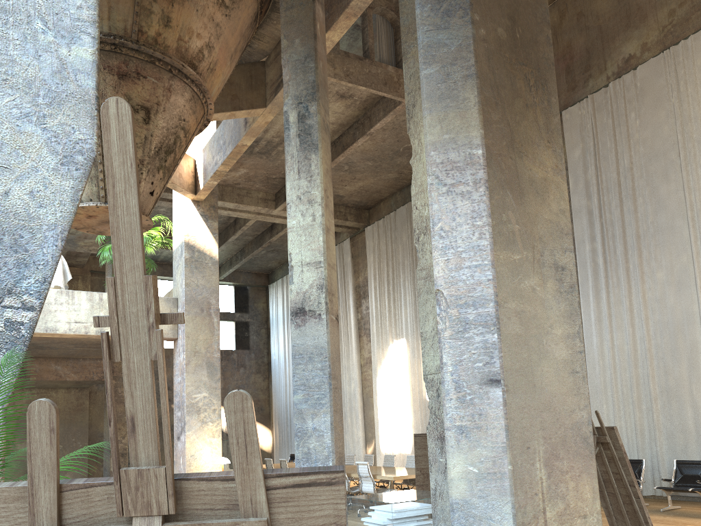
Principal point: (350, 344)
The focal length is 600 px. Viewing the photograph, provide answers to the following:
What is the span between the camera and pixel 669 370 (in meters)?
11.5

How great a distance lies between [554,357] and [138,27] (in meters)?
4.34

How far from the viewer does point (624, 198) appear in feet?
41.0

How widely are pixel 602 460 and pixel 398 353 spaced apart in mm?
14337

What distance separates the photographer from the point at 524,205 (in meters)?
4.51

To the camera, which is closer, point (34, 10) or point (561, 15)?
point (34, 10)

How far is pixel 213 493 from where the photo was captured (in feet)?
3.27

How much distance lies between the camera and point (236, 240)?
24068mm

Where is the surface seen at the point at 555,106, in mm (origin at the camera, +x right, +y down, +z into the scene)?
(1664, -1930, 4883)

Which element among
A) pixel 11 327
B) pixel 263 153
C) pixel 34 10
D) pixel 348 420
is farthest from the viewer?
pixel 348 420

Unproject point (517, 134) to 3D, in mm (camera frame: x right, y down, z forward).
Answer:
(1273, -1602, 4596)

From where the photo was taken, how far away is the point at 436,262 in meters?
3.26

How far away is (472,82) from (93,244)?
12504mm

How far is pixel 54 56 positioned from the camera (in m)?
2.73

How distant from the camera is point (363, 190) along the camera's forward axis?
64.4 ft

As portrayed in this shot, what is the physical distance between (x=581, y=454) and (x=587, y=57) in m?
12.2

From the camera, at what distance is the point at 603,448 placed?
16.1 ft

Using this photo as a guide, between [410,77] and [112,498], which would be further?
[410,77]

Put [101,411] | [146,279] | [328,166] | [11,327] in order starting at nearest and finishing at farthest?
1. [146,279]
2. [11,327]
3. [328,166]
4. [101,411]

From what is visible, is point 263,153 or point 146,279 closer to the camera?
point 146,279

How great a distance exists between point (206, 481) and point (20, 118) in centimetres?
235

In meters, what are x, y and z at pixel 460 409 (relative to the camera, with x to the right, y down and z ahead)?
(0.57, 0.34, 3.13)

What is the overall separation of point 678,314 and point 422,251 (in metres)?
8.83
